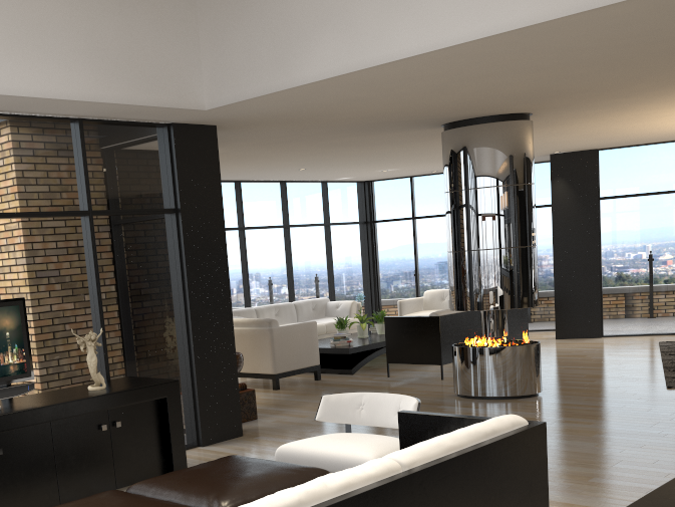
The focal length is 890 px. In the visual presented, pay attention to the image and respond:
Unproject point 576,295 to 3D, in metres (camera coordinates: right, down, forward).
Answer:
(3.54, 0.65, 13.52)

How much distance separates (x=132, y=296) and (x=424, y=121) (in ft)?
11.1

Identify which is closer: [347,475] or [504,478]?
[347,475]

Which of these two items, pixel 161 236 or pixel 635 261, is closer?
pixel 161 236

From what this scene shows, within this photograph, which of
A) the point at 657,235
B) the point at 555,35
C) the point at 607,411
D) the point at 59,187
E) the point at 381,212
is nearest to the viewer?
the point at 555,35

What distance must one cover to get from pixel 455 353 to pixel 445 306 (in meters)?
4.95

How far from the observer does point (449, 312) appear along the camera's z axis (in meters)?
10.6

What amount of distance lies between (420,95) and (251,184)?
6.78 meters

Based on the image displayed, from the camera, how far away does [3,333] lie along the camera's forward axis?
574 cm

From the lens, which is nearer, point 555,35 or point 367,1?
point 555,35

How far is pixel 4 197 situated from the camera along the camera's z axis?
20.9ft

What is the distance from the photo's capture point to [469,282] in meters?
8.93

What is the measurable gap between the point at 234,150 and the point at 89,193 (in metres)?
3.03

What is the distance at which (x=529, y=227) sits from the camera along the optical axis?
348 inches

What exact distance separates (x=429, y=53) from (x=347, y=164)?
671 centimetres

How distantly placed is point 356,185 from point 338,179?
2.79 ft

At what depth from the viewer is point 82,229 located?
6.84 metres

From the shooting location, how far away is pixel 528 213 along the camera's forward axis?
883 cm

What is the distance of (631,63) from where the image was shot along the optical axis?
673cm

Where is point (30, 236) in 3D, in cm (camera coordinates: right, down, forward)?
(-226, -13, 649)

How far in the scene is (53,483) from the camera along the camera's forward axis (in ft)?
18.7

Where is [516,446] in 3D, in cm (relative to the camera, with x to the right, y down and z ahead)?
(78, 84, 385)

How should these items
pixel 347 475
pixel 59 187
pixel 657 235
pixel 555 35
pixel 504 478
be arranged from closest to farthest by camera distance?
pixel 347 475
pixel 504 478
pixel 555 35
pixel 59 187
pixel 657 235
